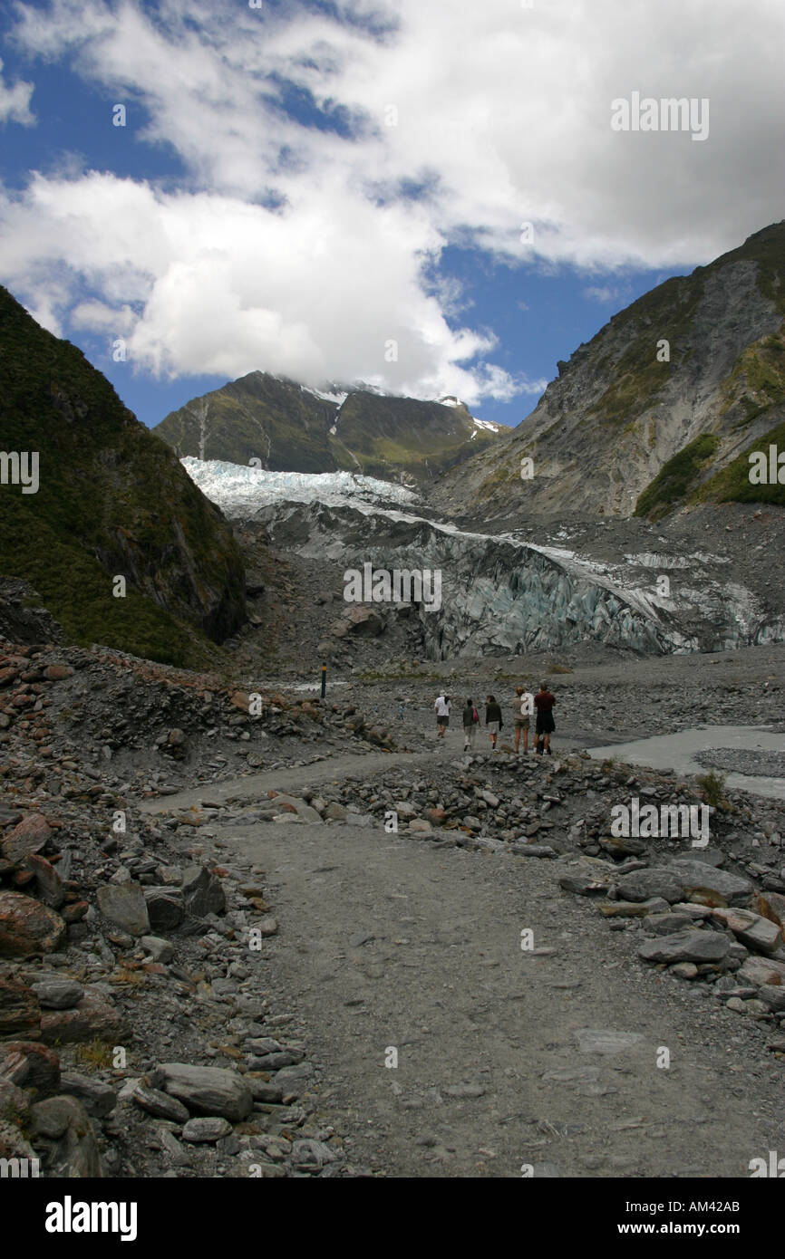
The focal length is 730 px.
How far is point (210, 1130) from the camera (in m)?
4.369
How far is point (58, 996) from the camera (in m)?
5.105
